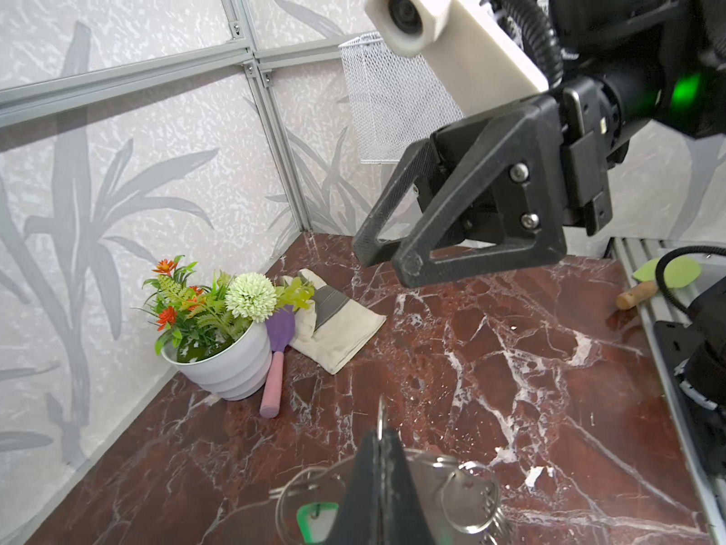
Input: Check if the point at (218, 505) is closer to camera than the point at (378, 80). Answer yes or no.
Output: Yes.
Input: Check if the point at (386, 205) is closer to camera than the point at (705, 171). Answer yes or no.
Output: Yes.
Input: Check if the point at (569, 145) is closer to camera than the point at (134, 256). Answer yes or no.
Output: Yes.
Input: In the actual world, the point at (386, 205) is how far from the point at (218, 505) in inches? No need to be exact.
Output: 16
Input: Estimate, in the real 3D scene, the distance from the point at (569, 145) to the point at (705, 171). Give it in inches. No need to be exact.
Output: 24
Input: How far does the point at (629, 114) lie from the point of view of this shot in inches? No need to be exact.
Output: 6
